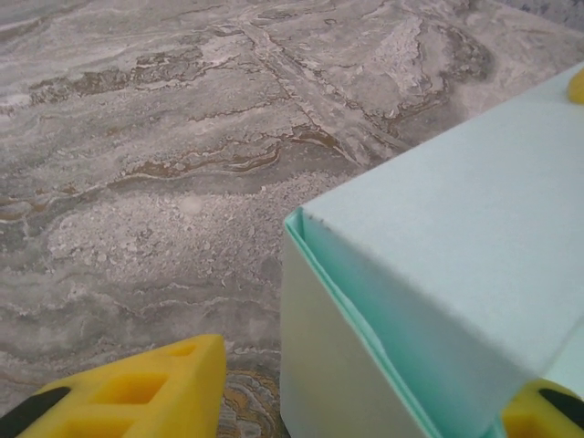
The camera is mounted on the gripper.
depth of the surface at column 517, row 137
The camera is 70 mm from the surface at column 517, row 137.
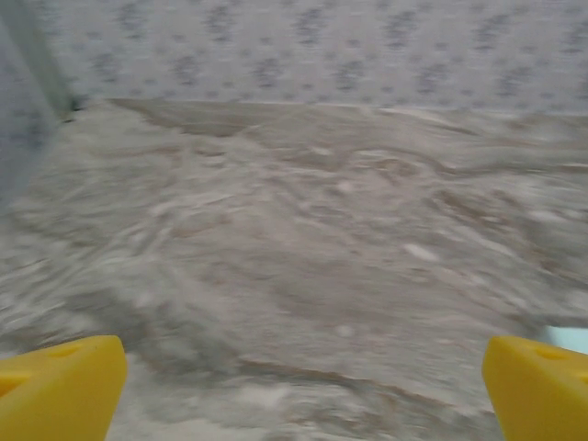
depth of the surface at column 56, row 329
The camera is 299 mm from the surface at column 56, row 329.
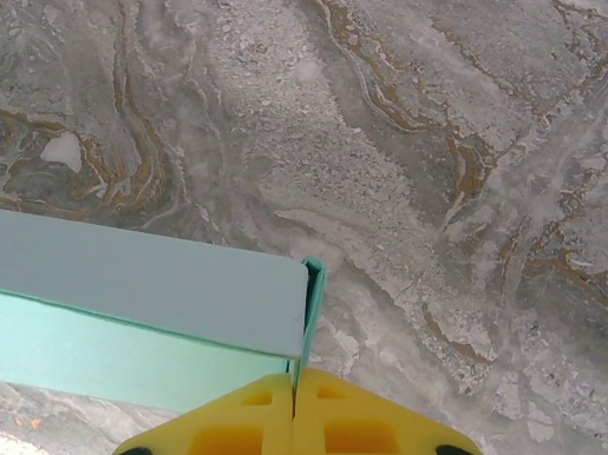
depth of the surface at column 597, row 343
The camera is 215 mm from the surface at column 597, row 343.
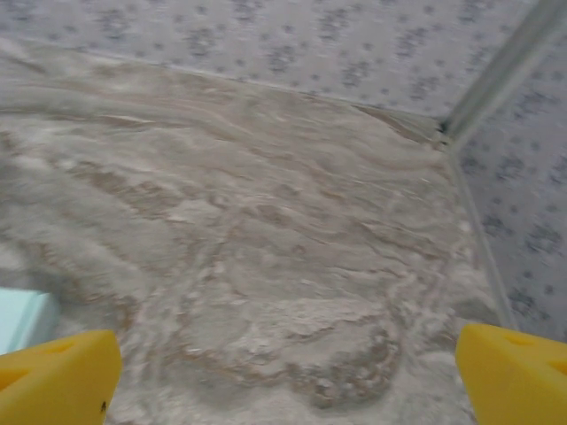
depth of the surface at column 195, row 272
The camera is 338 mm from the surface at column 195, row 272.
